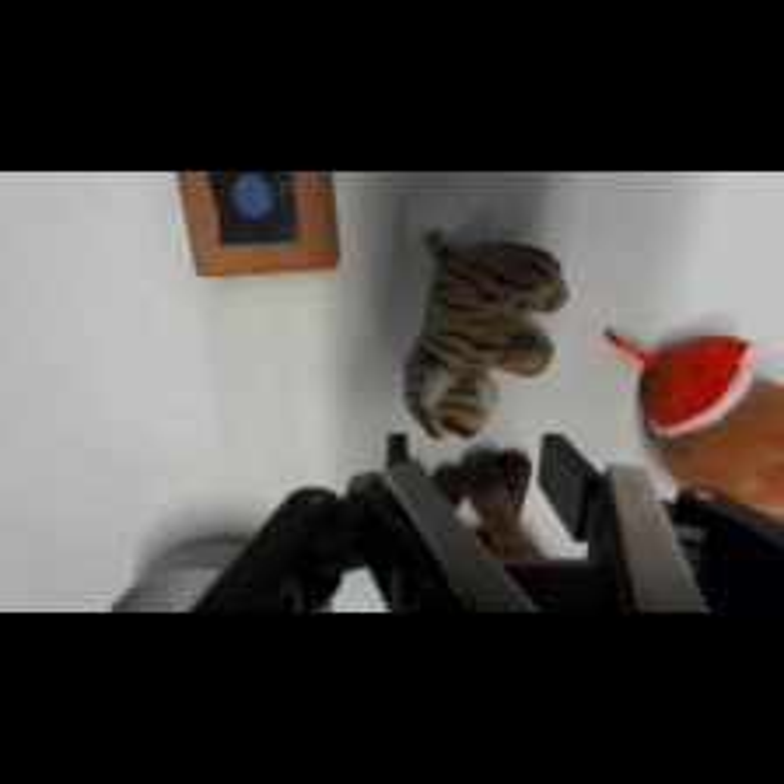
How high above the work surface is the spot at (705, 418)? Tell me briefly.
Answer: The spot at (705, 418) is 5.9 centimeters above the work surface.
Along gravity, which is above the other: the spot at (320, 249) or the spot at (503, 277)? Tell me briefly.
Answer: The one that's higher is the spot at (503, 277).
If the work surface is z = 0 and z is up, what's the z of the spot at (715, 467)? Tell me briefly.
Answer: The spot at (715, 467) is 6.9 centimeters above the work surface.
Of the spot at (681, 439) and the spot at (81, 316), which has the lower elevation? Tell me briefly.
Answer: The one that's lower is the spot at (81, 316).
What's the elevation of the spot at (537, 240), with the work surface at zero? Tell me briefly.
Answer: Measured up from the work surface, the spot at (537, 240) is at 0.0 centimeters.
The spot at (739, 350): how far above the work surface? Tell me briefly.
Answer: Measured up from the work surface, the spot at (739, 350) is at 4.0 centimeters.
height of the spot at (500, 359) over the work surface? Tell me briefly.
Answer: The spot at (500, 359) is 5.9 centimeters above the work surface.
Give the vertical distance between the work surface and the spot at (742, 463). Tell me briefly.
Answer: Measured up from the work surface, the spot at (742, 463) is at 7.7 centimeters.
